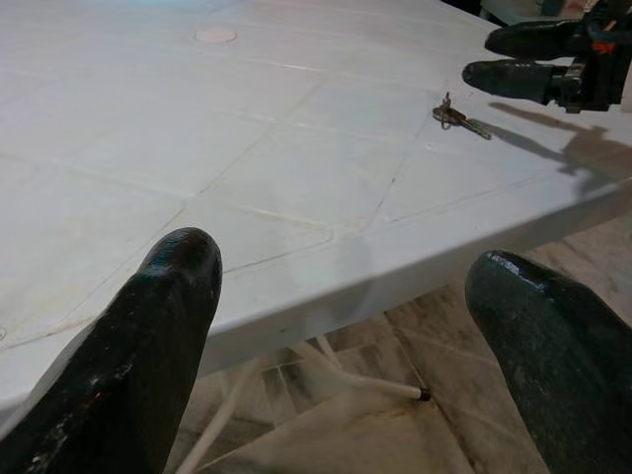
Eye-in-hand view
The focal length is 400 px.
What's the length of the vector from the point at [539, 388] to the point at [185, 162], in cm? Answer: 26.9 cm
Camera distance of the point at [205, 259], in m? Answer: 0.092 m
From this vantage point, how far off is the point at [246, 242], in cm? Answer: 23.5 cm
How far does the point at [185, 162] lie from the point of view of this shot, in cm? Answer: 28.8 cm
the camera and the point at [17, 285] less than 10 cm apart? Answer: no
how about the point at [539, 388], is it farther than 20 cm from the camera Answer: no
